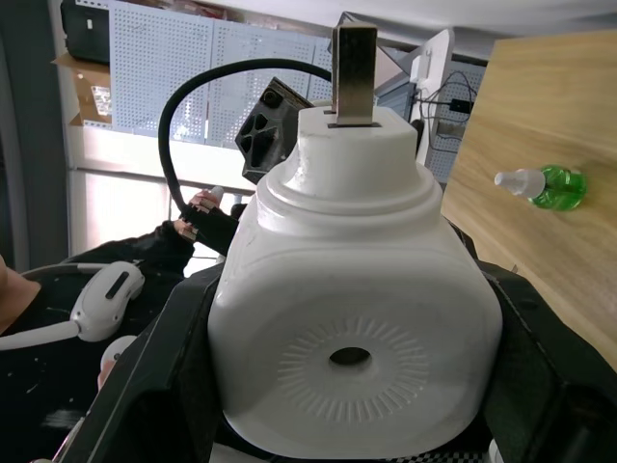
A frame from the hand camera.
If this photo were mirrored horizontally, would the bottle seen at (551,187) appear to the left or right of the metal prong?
Left
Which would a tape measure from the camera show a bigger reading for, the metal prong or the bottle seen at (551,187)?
The bottle
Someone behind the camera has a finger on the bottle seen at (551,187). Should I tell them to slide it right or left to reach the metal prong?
Left
